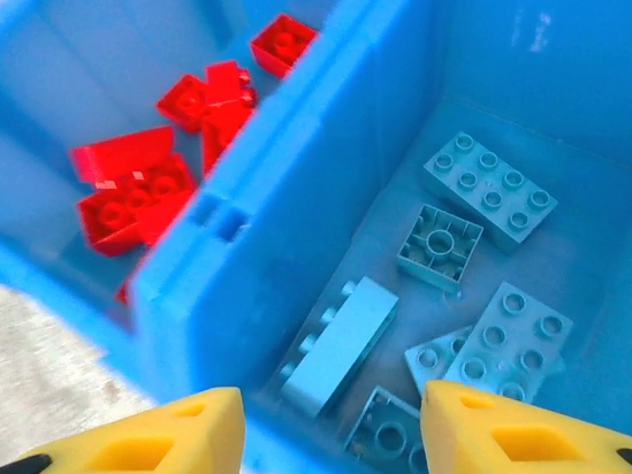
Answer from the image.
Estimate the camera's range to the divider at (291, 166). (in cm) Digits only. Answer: 14.6
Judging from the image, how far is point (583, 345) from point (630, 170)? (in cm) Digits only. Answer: 10.1
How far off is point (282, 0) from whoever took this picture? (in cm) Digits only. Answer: 27.8
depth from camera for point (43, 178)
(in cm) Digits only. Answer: 23.9
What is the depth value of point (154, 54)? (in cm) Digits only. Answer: 26.8
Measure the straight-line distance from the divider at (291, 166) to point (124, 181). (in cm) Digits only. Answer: 13.9
